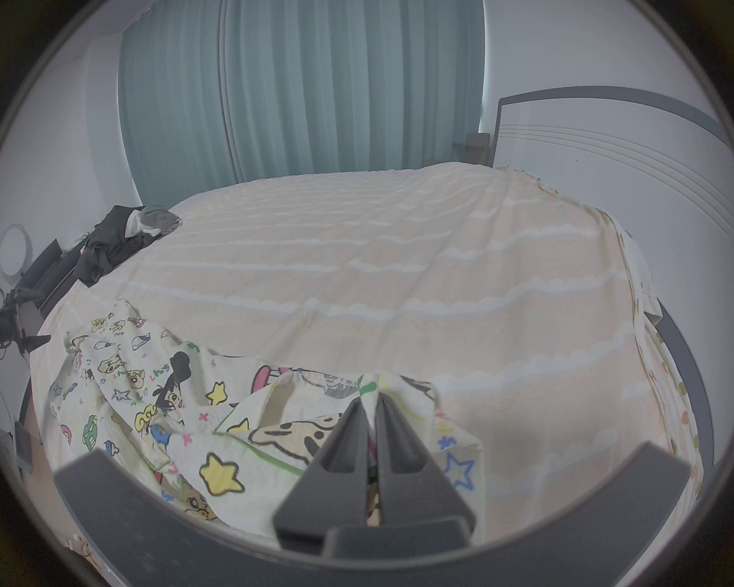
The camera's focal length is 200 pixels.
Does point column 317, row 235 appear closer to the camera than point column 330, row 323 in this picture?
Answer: no
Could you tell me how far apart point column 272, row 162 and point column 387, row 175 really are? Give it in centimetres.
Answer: about 98.3 centimetres
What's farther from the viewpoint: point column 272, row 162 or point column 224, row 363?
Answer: point column 272, row 162
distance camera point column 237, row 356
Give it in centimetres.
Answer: about 15.8 centimetres
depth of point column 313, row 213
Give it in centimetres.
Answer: about 44.8 centimetres
